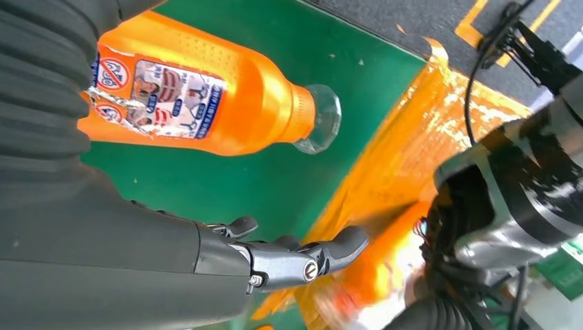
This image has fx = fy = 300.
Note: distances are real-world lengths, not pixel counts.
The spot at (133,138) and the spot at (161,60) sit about 2.1 in from each other.
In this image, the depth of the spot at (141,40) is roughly 6.2 in.
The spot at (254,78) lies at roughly 7.7 in from the camera.
